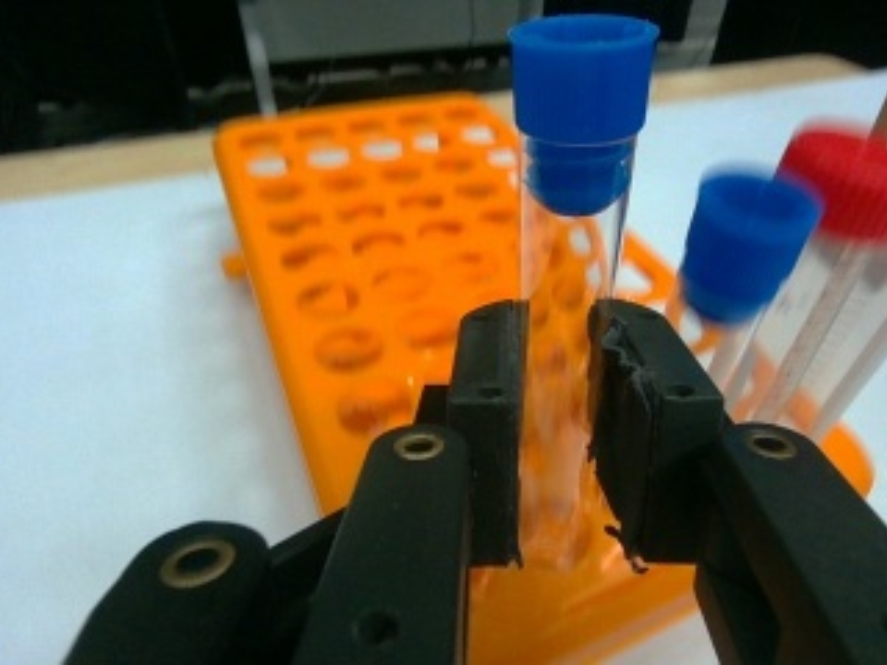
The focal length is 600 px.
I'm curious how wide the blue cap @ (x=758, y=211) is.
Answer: approx. 1.5 cm
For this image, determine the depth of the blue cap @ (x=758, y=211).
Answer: approx. 8.3 cm
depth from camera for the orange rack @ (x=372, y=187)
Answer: approx. 22.5 cm
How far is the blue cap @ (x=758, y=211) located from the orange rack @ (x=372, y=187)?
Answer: approx. 16.9 cm
